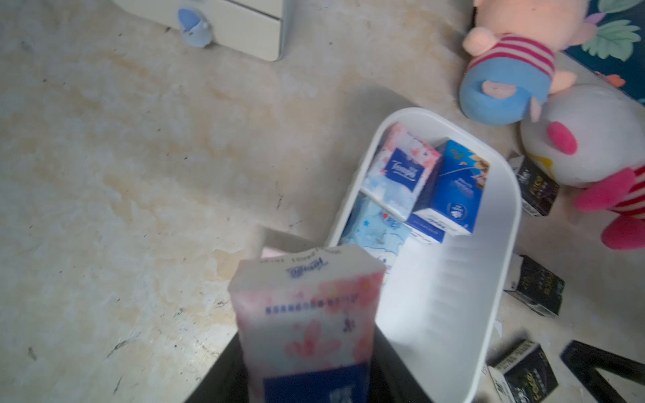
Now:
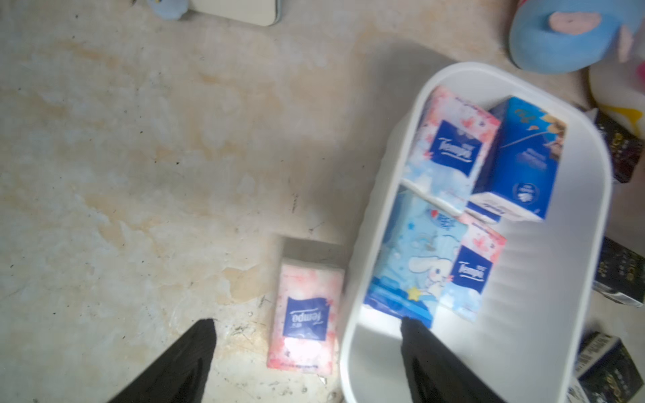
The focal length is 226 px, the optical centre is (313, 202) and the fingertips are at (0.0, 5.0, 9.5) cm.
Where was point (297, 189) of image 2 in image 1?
[282, 191]
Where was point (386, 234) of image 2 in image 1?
[347, 227]
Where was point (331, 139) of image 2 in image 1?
[314, 154]
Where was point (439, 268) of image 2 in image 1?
[385, 258]
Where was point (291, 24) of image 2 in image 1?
[290, 62]
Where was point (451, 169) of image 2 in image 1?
[399, 184]
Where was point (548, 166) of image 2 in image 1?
[474, 192]
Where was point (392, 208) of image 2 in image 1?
[352, 208]
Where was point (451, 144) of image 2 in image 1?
[401, 166]
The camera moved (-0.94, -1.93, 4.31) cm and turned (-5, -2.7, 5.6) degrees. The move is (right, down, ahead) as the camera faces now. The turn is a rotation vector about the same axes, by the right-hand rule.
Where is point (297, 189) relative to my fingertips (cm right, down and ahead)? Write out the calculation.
Same point in image 1: (282, 191)
Lens distortion: small
Corrected for the turn = (282, 191) rotated by (5, 2.7, -5.6) degrees = (291, 174)
Disparity in y = 174 − 189 = -15 px
Pixels from centre = 174 − 202 = -28 px
Depth = (focal length × move down − pixels from centre × move ahead) ÷ disparity = (226 × (-1.93) − (-28) × 4.31) ÷ (-15) = (-436.18 − (-120.68)) ÷ (-15) = -315.5 ÷ (-15) = 21.0 cm
Right of the camera = (x − centre x) × depth ÷ focal length = (297 − 313) × 21.0 ÷ 226 = -1.5 cm
Down from the camera = (y − centre y) × depth ÷ focal length = (189 − 202) × 21.0 ÷ 226 = -1.2 cm
From the fingertips = (right, down, depth) − fingertips = (-1.5, -1.2, 21.0) − (0.0, 5.0, 9.5) = (-1.5, -6.2, 11.5) cm
Between the fingers? no
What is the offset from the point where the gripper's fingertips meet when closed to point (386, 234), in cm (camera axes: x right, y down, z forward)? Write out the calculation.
Same point in image 1: (347, 227)
Lens distortion: small
Corrected for the turn = (347, 227) rotated by (5, 2.7, -5.6) degrees = (359, 203)
Disparity in y = 203 − 234 = -31 px
Pixels from centre = 203 − 202 = 1 px
Depth = (focal length × move down − pixels from centre × move ahead) ÷ disparity = (226 × (-1.93) − 1 × 4.31) ÷ (-31) = (-436.18 − 4.31) ÷ (-31) = -440.49 ÷ (-31) = 14.2 cm
Right of the camera = (x − centre x) × depth ÷ focal length = (386 − 313) × 14.2 ÷ 226 = 4.6 cm
Down from the camera = (y − centre y) × depth ÷ focal length = (234 − 202) × 14.2 ÷ 226 = 2.0 cm
From the fingertips = (right, down, depth) − fingertips = (4.6, 2.0, 14.2) − (0.0, 5.0, 9.5) = (4.6, -3.0, 4.7) cm
Between the fingers? no
